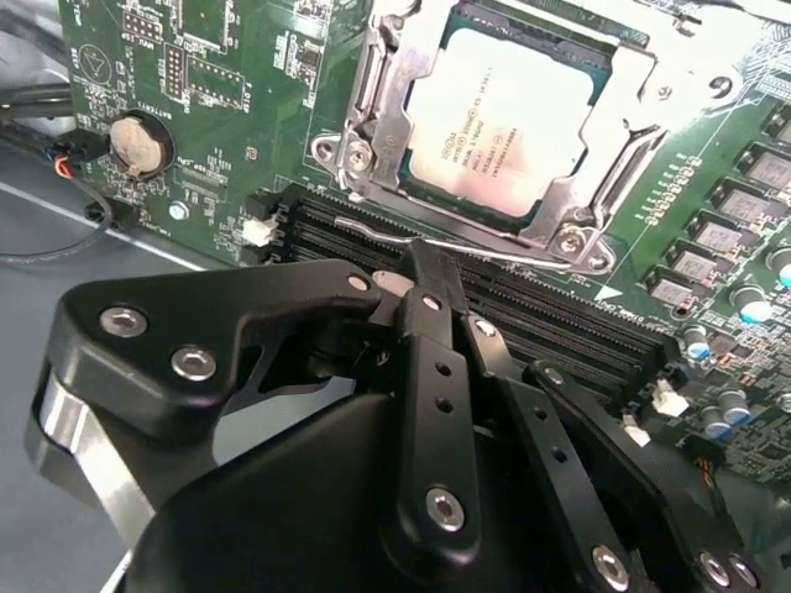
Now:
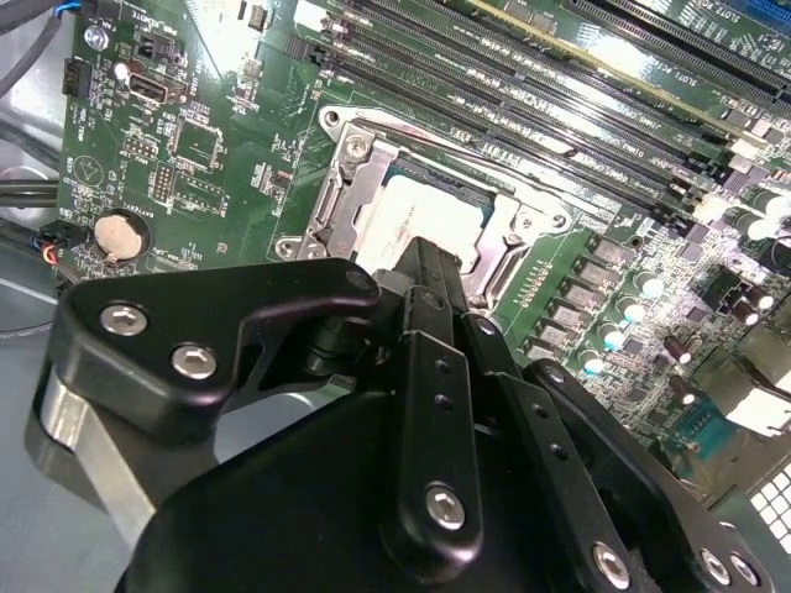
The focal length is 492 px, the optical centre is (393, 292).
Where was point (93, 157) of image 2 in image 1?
[96, 45]
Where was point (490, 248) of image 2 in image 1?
[602, 138]
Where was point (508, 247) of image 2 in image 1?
[631, 135]
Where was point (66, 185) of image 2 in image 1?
[77, 85]
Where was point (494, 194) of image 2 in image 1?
[613, 49]
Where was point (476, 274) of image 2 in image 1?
[580, 176]
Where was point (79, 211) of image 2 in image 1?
[96, 117]
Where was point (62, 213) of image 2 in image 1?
[80, 120]
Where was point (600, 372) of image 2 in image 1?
[764, 320]
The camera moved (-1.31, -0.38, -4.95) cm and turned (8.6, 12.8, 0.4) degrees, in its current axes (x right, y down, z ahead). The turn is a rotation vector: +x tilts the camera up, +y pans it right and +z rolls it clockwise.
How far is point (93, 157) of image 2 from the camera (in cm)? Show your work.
Same point in image 1: (96, 45)
Lens distortion: small
With the camera's turn undone = (96, 45) rotated by (-8.6, -12.8, -0.4) degrees = (-53, 100)
Disparity in x = -53 - 93 = -146 px
Pixels from centre = -53 - 393 = -446 px
Depth = (focal length * move right - pixels from centre * move ahead) / disparity = (492 * (-1.31) - (-446) * (-4.95)) / (-146) = (-644.52 - 2207.7) / (-146) = -2852.22 / (-146) = 19.5 cm
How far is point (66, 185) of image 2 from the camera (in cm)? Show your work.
Same point in image 1: (77, 85)
Lens distortion: small
With the camera's turn undone = (77, 85) rotated by (-8.6, -12.8, -0.4) degrees = (-84, 140)
Disparity in x = -84 - 66 = -150 px
Pixels from centre = -84 - 393 = -477 px
Depth = (focal length * move right - pixels from centre * move ahead) / disparity = (492 * (-1.31) - (-477) * (-4.95)) / (-150) = (-644.52 - 2361.15) / (-150) = -3005.67 / (-150) = 20.0 cm
